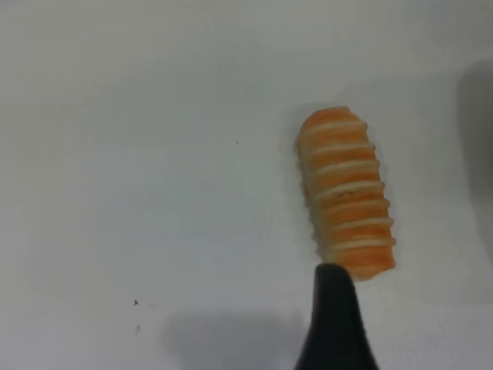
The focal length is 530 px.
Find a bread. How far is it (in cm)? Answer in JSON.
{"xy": [346, 195], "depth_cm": 42.5}
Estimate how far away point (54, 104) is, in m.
0.496
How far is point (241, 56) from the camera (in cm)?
50.8
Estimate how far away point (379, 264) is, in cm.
41.5
